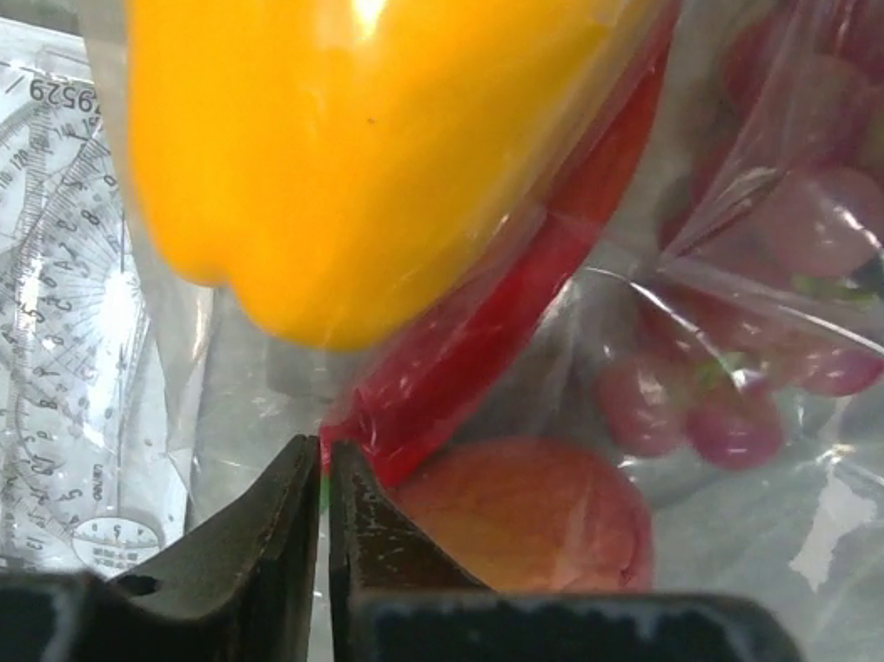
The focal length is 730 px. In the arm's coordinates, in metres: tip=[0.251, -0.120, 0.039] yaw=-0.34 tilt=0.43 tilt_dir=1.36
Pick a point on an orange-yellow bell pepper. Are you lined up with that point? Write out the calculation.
Orange-yellow bell pepper: at (368, 91)
Where the gripper would land: (336, 384)
Error right in the picture ≈ 0.010 m
Error up in the picture ≈ 0.073 m
Picture right, in the arm's axes = (cos(yaw), sin(yaw)) = (cos(-0.34), sin(-0.34)) = (0.943, -0.333)
Picture up, in the arm's axes = (-sin(yaw), cos(yaw)) = (0.333, 0.943)
Move = error right × picture right + error up × picture up = 0.010 × (0.943, -0.333) + 0.073 × (0.333, 0.943) = (0.034, 0.066) m
Target = tip + move = (0.251, -0.120) + (0.034, 0.066) = (0.285, -0.054) m
Distance to move = √(0.034² + 0.066²) = 0.074 m
Lined up (within 0.02 m)? 0.074 ≥ 0.02, so no
